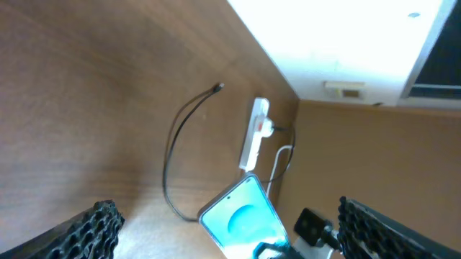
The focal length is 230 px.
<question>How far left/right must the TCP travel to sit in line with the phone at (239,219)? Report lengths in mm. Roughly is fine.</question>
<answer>Just about 9 millimetres right.</answer>
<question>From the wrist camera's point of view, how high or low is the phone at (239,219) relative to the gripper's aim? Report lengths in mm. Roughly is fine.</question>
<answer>Around 120 millimetres down, I think.</answer>
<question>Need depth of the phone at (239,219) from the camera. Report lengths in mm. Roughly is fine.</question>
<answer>Somewhere near 244 millimetres.</answer>
